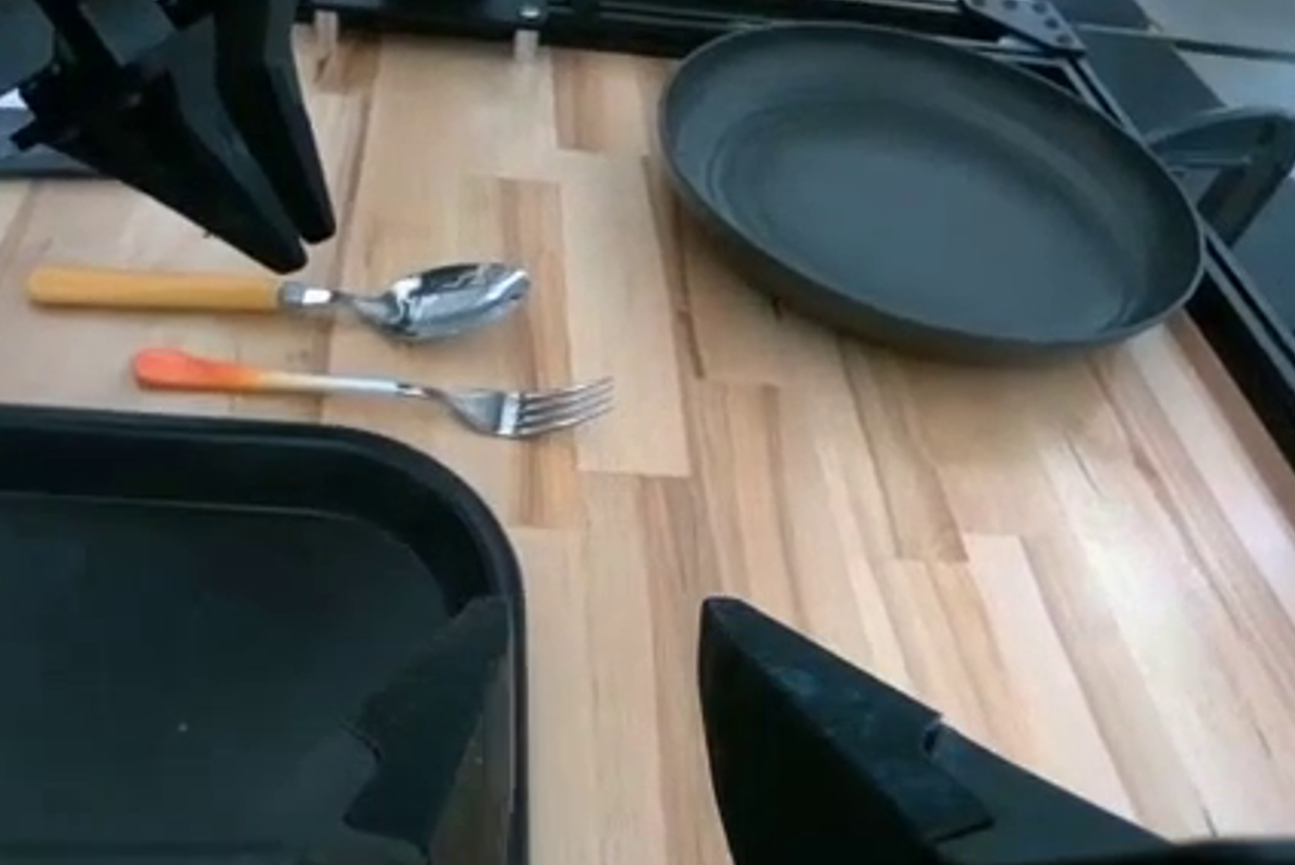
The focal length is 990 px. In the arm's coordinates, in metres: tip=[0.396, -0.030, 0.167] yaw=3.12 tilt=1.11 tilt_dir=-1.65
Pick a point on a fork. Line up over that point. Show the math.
Fork: pixel (364, 389)
Going straight down, the gripper lands: below the picture
Error right in the picture ≈ -0.051 m
Error up in the picture ≈ 0.206 m
Picture right, in the arm's axes = (cos(yaw), sin(yaw)) = (cos(3.12), sin(3.12)) = (-1.000, 0.022)
Picture up, in the arm's axes = (-sin(yaw), cos(yaw)) = (-0.022, -1.000)
Move = error right · picture right + error up · picture up = -0.051 · (-1.000, 0.022) + 0.206 · (-0.022, -1.000) = (0.046, -0.207) m
New position = tip + move = (0.396, -0.030) + (0.046, -0.207) = (0.442, -0.237) m
Length of the move = √(0.046² + (-0.207)²) = 0.212 m
Lined up to begin with (within 0.02 m)? 0.212 ≥ 0.02, so no
